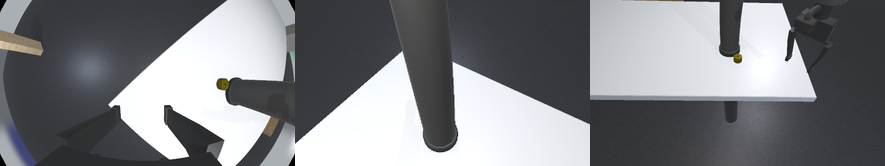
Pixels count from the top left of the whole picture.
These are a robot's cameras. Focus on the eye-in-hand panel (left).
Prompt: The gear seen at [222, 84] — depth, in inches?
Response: 8.8 inches.

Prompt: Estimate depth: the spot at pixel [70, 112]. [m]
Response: 0.897 metres.

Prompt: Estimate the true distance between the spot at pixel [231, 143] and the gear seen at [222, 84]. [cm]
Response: 28.0 centimetres.

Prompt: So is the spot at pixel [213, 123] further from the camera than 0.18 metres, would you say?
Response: Yes.

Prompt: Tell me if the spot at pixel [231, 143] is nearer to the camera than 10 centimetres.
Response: No.

